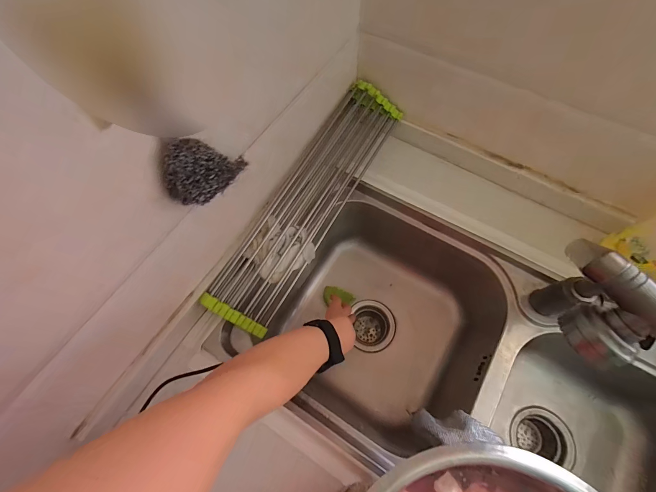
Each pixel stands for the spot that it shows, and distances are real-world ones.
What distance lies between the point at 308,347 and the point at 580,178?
50.2cm

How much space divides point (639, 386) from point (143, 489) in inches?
28.42

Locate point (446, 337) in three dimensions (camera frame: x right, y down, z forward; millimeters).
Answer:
(239, 185, 602)

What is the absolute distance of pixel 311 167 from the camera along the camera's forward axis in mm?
526

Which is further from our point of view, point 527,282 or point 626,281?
point 527,282

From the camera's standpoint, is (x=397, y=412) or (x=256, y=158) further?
(x=397, y=412)

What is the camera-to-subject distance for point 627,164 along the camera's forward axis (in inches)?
16.52

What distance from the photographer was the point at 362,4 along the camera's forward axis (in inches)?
17.95

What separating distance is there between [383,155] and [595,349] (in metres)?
0.422

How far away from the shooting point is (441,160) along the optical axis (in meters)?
0.563

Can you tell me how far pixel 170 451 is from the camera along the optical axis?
0.187 metres

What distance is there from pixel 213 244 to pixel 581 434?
2.333 ft

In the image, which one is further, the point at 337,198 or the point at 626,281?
the point at 337,198

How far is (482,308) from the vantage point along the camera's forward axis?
2.245ft

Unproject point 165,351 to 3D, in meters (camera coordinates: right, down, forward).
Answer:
(-0.243, 0.158, 0.446)

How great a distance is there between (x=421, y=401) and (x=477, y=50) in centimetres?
58.4

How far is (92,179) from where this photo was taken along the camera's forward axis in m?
0.277

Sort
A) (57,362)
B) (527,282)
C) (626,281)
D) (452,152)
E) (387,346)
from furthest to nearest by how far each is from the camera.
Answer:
(387,346)
(452,152)
(527,282)
(57,362)
(626,281)

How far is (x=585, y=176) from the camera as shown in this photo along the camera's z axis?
47.1 centimetres

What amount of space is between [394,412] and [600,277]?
44.3 centimetres

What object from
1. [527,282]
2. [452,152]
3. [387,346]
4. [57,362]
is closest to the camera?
[57,362]

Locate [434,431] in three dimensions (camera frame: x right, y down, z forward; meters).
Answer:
(0.152, 0.264, 0.426)

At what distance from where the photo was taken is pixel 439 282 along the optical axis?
2.418 feet
